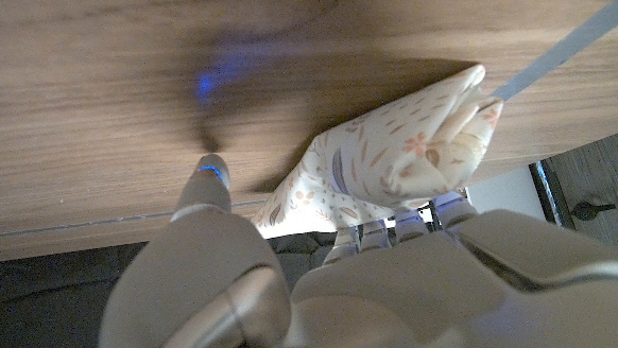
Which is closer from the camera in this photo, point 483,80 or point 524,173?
point 483,80

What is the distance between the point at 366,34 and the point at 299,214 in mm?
119

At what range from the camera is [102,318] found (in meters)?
0.57

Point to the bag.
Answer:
[392,156]

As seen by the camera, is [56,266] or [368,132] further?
[56,266]

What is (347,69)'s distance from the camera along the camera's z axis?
102 mm

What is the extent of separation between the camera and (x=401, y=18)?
83mm

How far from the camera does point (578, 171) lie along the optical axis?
1350 mm

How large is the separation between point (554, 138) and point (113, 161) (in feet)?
1.23

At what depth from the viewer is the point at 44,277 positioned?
56.0 cm

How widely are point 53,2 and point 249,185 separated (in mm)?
177

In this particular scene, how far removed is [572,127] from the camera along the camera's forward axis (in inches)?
8.43

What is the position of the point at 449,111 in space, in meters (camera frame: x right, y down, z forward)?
(0.057, -0.023, 0.098)

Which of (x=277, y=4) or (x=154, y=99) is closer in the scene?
(x=277, y=4)

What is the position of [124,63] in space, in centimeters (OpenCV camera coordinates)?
(-6.3, -3.5, 8.2)

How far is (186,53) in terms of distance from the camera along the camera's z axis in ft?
0.27

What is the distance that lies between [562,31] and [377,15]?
8.3cm

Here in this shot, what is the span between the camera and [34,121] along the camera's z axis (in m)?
0.10
